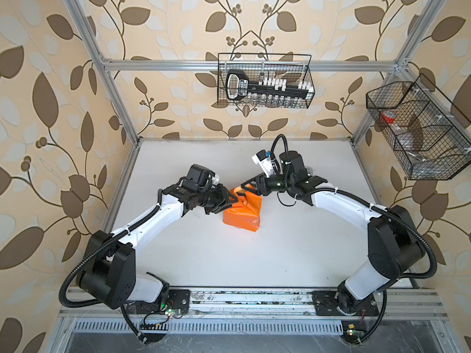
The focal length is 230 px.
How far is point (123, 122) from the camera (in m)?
1.16
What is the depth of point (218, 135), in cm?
124.6
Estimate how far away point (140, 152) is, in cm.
118.7
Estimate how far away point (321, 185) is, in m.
0.64
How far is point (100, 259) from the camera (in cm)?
47.1
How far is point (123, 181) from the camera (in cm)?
112.5
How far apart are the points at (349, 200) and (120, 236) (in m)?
0.51
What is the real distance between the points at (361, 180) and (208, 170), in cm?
77.9
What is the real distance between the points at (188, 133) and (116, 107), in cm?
35.8
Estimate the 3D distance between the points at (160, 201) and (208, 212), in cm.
23.9
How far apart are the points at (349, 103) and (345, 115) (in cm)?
6.9
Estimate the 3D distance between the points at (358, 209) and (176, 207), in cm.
42.4
